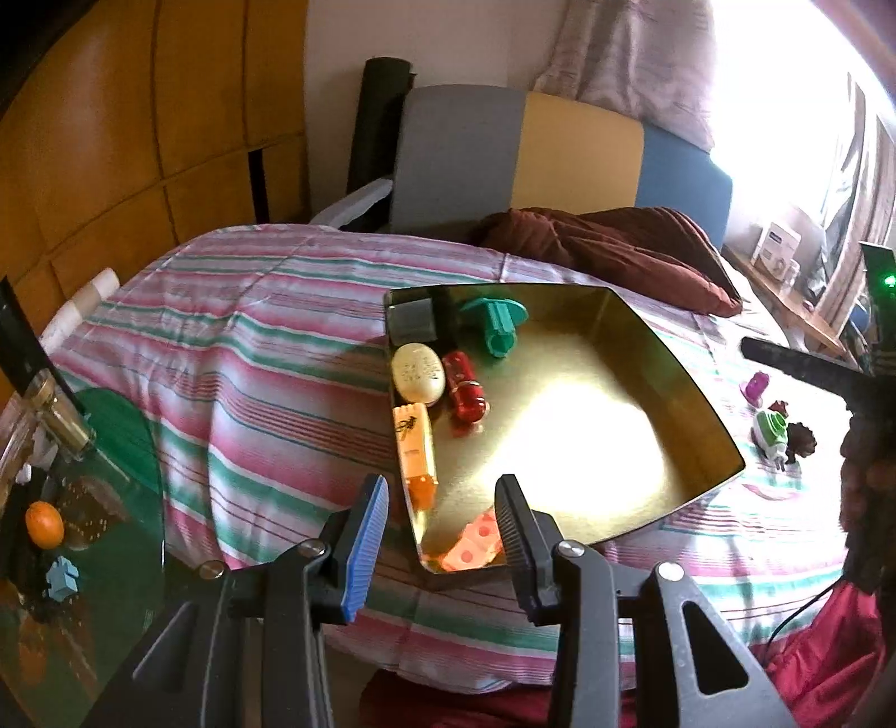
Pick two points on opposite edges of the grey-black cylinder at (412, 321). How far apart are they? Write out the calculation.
True span ~ 4.8 cm
Opposite edges: (386, 325), (434, 319)
Apparent span = sqrt((434 - 386)**2 + (325 - 319)**2) = 48 px
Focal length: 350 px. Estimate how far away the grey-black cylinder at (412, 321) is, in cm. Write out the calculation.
Distance = focal length * true span / apparent span = 350 * 4.8 / 48 = 35.0 cm
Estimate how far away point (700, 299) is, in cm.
45.9
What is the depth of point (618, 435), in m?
0.287
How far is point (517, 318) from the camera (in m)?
0.371
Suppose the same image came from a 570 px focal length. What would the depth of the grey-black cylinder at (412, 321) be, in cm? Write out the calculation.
Distance = focal length * true span / apparent span = 570 * 4.8 / 48 = 57.0 cm
